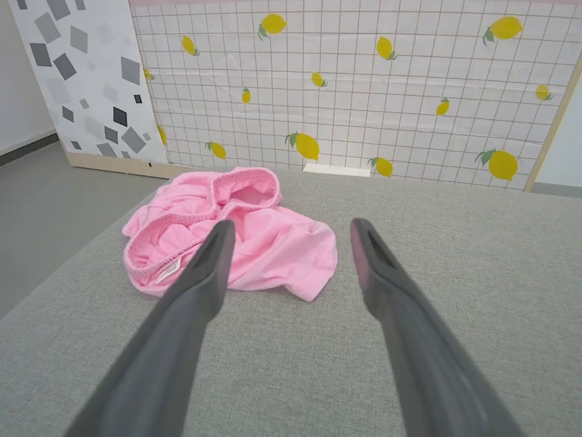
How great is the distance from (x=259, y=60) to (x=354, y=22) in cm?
28.7

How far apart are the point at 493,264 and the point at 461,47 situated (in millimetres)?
683

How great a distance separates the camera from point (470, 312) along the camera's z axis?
0.256 metres

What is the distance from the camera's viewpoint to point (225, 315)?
259 mm

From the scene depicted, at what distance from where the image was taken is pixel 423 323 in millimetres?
69

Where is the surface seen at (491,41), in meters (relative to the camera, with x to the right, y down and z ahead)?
(0.495, -0.435, 0.707)

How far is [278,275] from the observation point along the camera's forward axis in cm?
27.2

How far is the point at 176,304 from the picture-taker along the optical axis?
7.2 cm

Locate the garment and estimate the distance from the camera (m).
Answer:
[283, 248], 0.274 m

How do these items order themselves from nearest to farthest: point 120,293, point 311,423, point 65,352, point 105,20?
point 311,423 → point 65,352 → point 120,293 → point 105,20

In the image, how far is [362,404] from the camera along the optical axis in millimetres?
204

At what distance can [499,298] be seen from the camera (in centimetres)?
26.7

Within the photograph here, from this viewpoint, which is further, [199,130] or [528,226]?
[199,130]

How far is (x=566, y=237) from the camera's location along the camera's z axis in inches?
13.20

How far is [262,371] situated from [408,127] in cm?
83.9

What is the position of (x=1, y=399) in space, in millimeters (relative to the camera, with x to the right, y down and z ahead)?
(-227, 143, 216)

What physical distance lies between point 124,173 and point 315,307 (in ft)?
4.232

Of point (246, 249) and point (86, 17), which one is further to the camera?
point (86, 17)
